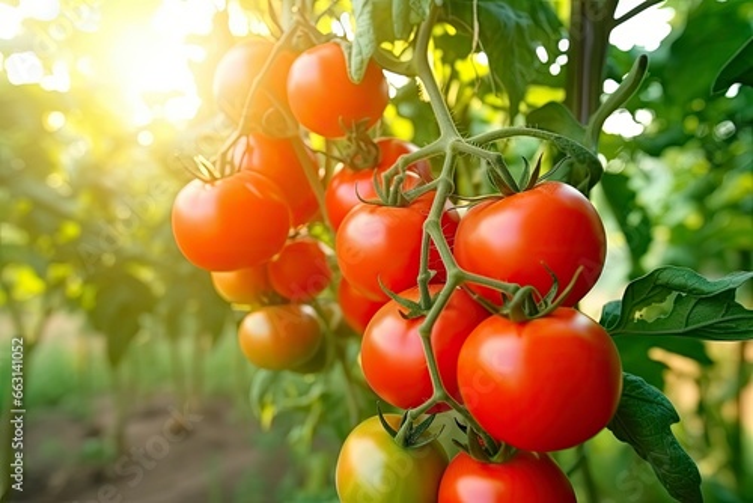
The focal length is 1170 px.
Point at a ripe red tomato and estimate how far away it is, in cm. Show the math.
Position in the image: (541, 380)
Edge pixels: (458, 375), (621, 383)
Apparent size = sqrt((621 - 458)^2 + (383 - 375)^2) = 163 px
Physical size ≈ 7.0 cm
Distance from the camera = focal length * physical size / apparent size = 1170 * 7.0 / 163 = 50.2 cm
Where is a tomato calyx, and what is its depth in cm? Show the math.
Position in the image: (410, 431)
Edge pixels: (380, 422), (437, 437)
Apparent size = sqrt((437 - 380)^2 + (437 - 422)^2) = 59 px
Physical size ≈ 2.8 cm
Distance from the camera = focal length * physical size / apparent size = 1170 * 2.8 / 59 = 55.5 cm
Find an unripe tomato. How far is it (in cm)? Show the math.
Position in the image: (280, 336)
Edge pixels: (238, 341), (321, 333)
Apparent size = sqrt((321 - 238)^2 + (341 - 333)^2) = 83 px
Physical size ≈ 5.3 cm
Distance from the camera = focal length * physical size / apparent size = 1170 * 5.3 / 83 = 74.7 cm
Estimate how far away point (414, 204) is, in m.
0.573
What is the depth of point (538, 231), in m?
0.521
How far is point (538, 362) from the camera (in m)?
0.497
